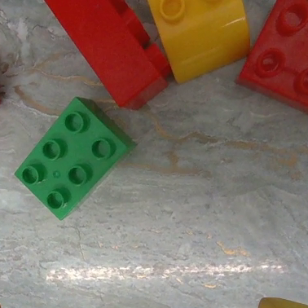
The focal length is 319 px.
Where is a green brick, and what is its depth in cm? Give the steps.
Position in the image: (73, 156)
Opposite edges: (47, 132), (98, 182)
Size in the image = √((98 − 47)² + (182 − 132)²) = 71 px
Real size ≈ 3.2 cm
Distance = focal length × real size / size in the image = 319 × 3.2 / 71 = 14.4 cm
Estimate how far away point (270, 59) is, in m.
0.12
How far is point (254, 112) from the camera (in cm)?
13.8
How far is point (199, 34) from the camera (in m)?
0.12
